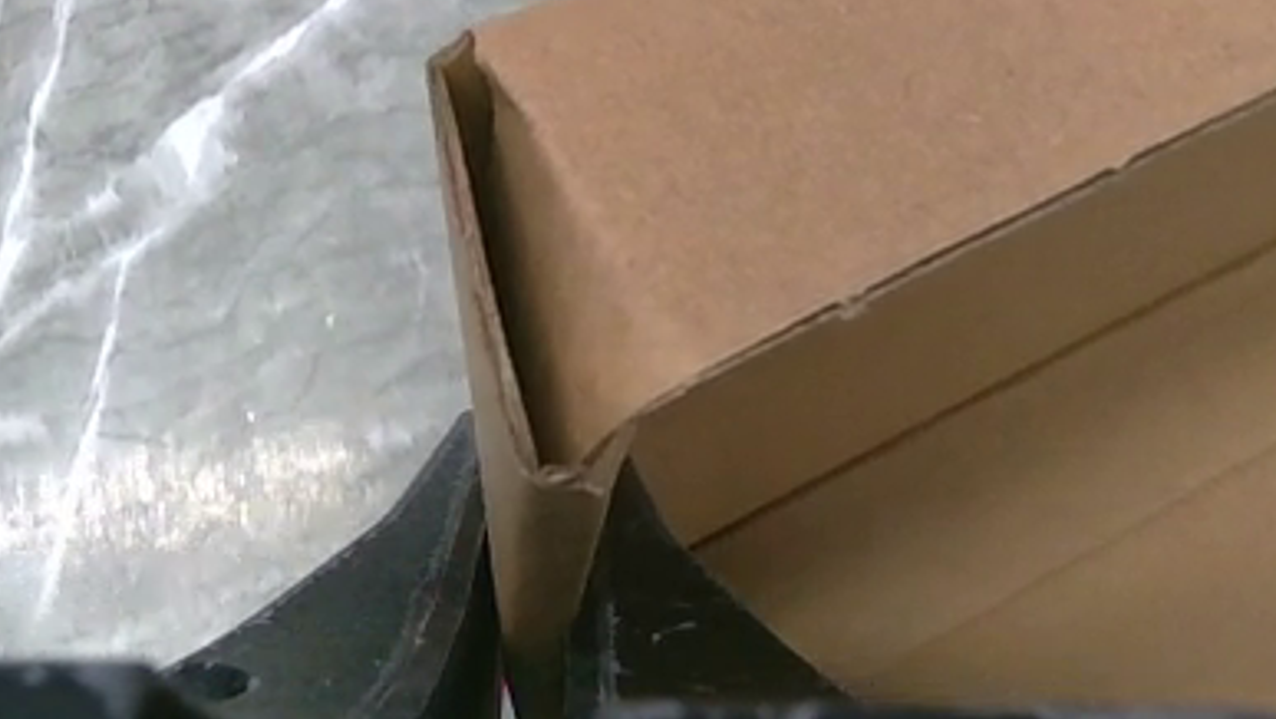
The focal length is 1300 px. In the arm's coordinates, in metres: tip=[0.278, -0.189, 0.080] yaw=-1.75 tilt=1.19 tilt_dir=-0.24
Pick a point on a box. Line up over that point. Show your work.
Box: pixel (816, 222)
Spot straight below the gripper: (551, 452)
Error right in the image ≈ 0.014 m
Error up in the image ≈ 0.008 m
Image right, in the arm's axes = (cos(yaw), sin(yaw)) = (cos(-1.75), sin(-1.75)) = (-0.178, -0.984)
Image up, in the arm's axes = (-sin(yaw), cos(yaw)) = (0.984, -0.178)
Move = error right · image right + error up · image up = 0.014 · (-0.178, -0.984) + 0.008 · (0.984, -0.178) = (0.005, -0.015) m
Goal = tip + move = (0.278, -0.189) + (0.005, -0.015) = (0.283, -0.204) m
Distance to move = √(0.005² + (-0.015)²) = 0.016 m
Lined up already (within 0.02 m)? 0.016 < 0.02, so yes
